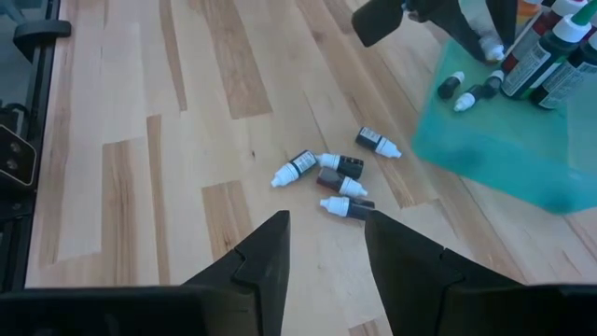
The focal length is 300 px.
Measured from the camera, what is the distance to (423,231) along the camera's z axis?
0.282 m

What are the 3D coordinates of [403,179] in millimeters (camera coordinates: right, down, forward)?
(107, 10, 309)

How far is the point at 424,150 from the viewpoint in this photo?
1.024 ft

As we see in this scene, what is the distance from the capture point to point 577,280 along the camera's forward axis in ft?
0.879

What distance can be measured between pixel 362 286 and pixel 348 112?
190mm

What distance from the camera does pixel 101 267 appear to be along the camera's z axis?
9.63 inches

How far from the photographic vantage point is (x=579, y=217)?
0.988 ft

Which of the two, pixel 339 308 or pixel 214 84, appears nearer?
pixel 339 308

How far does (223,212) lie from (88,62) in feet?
0.871

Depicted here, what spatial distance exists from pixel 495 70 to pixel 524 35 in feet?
0.163

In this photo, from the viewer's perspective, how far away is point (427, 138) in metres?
0.295

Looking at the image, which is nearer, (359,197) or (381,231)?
(381,231)

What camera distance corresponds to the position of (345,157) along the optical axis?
0.298 meters

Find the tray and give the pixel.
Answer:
[504,140]

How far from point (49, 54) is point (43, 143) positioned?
0.453ft

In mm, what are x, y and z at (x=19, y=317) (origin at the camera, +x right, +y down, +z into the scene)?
(-34, 18, 36)

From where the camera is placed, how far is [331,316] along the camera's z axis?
0.239 meters
